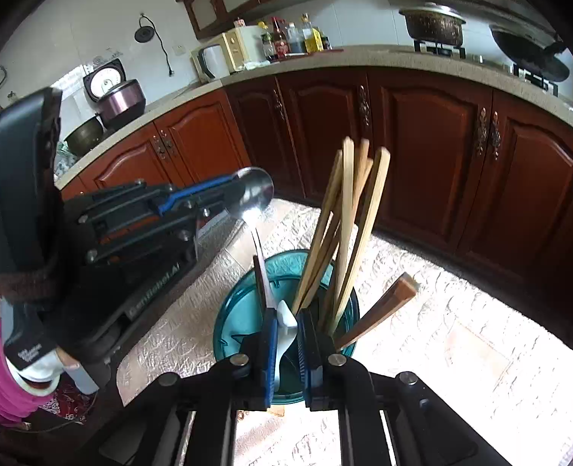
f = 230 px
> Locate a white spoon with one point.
(285, 318)
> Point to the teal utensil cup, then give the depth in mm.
(223, 320), 189 millimeters
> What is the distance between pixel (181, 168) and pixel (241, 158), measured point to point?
About 384 millimeters apart.
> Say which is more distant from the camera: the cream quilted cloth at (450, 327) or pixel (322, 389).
That's the cream quilted cloth at (450, 327).
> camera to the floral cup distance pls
I'd need a view that shows the floral cup, and this one doesn't.
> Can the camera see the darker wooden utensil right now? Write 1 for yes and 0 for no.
1
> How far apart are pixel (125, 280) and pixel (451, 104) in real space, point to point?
About 767 millimeters apart.
